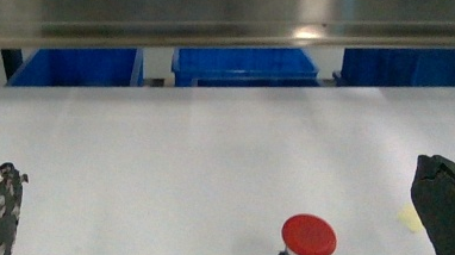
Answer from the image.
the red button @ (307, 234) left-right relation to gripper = right
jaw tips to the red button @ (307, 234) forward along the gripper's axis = 6in
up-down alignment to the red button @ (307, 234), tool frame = down: 8in
